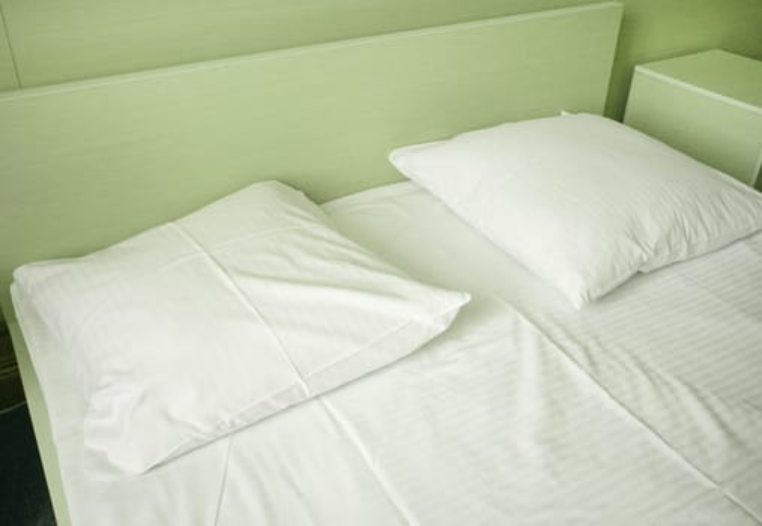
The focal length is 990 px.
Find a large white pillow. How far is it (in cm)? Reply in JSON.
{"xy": [226, 322], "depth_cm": 157.1}
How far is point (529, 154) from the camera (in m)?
2.022
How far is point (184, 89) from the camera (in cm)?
186.1
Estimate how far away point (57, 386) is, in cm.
163.4
